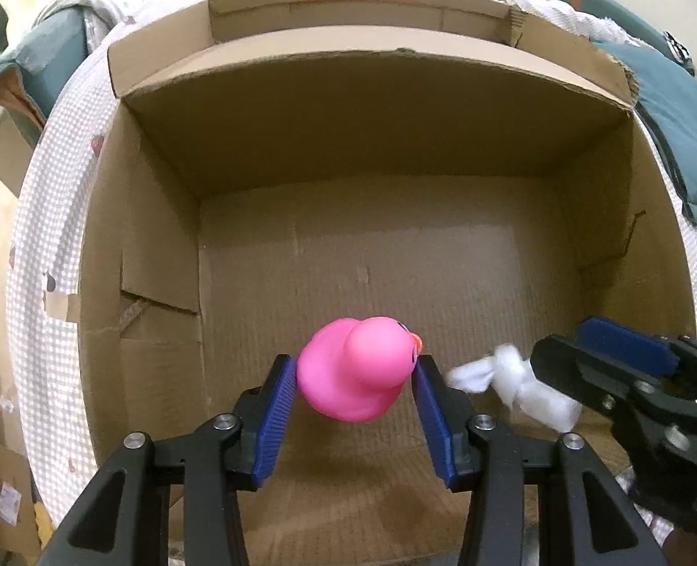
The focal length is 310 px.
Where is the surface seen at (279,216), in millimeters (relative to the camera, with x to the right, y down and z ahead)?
(-43, -42, 192)

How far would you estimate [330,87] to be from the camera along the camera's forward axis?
115mm

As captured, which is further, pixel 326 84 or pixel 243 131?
pixel 243 131

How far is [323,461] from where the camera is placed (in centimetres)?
15.8

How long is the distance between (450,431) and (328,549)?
0.131m

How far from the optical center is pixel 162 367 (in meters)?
0.126

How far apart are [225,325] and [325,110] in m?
0.132

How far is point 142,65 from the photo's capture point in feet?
0.350

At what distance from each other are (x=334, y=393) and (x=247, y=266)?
0.107 meters

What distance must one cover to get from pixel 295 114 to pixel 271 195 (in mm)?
73

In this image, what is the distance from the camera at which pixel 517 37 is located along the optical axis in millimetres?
197

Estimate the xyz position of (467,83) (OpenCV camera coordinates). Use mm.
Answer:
(54, -90, 114)

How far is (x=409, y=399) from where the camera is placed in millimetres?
170

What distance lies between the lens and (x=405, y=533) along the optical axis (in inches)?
5.36

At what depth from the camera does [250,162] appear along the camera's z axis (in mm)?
164

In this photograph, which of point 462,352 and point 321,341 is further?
point 462,352
